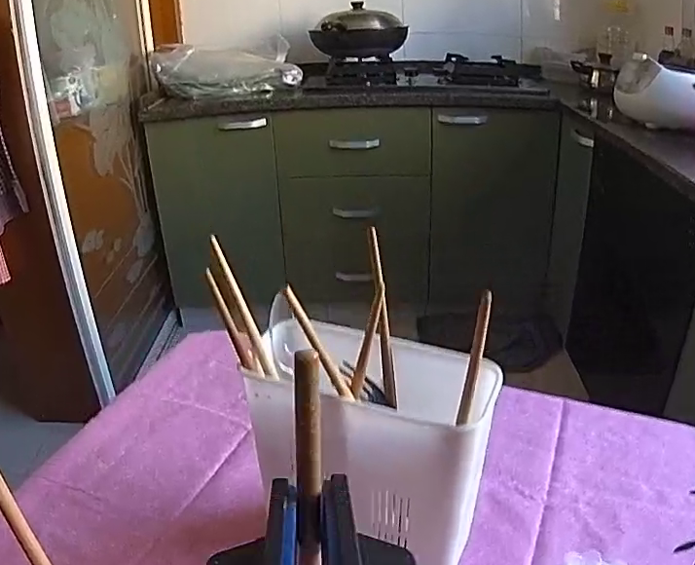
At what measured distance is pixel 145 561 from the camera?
384mm

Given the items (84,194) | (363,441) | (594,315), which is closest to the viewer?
(363,441)

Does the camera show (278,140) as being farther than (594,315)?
Yes

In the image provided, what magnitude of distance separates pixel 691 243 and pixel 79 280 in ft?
4.322

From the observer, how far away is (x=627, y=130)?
130.7cm

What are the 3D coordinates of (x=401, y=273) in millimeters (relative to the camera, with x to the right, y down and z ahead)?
(176, -31, 1959)

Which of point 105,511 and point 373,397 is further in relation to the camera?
point 105,511

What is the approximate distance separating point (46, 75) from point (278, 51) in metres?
0.877

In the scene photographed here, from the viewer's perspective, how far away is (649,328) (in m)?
1.173

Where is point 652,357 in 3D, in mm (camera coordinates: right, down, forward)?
(651, 140, 1152)

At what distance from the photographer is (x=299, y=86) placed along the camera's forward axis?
5.955ft

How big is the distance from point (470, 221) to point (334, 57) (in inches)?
27.12

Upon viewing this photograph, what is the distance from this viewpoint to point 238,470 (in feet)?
1.546

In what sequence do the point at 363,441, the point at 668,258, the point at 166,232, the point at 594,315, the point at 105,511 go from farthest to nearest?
1. the point at 166,232
2. the point at 594,315
3. the point at 668,258
4. the point at 105,511
5. the point at 363,441

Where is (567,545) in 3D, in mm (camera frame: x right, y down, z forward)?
(166, 186, 389)

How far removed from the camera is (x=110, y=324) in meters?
1.555

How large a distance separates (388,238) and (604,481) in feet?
4.886

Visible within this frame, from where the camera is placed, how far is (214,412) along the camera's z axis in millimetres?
541

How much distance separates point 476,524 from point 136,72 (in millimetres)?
1752

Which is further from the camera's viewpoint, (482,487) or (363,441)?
(482,487)

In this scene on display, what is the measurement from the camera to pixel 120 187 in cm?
163.5

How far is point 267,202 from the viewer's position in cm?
184.4

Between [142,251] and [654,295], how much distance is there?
57.22 inches
